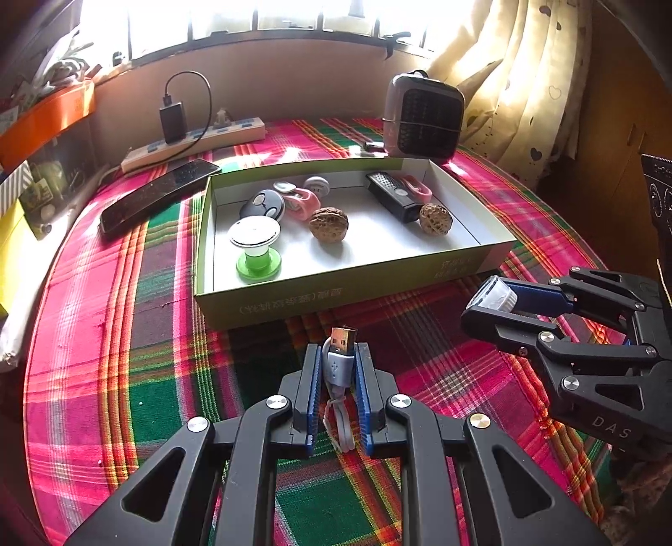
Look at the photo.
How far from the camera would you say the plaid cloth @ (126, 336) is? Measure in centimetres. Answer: About 13.5 centimetres from the camera.
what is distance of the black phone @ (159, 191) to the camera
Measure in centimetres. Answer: That's 23.4 centimetres.
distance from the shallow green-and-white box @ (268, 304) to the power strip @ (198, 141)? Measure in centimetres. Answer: Around 35.2 centimetres, point to point.
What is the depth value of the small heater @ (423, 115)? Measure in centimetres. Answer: The small heater @ (423, 115) sits about 27.8 centimetres away.
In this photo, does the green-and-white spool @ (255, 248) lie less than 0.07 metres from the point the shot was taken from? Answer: No
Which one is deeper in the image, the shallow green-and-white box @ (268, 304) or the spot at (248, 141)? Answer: My answer is the spot at (248, 141).
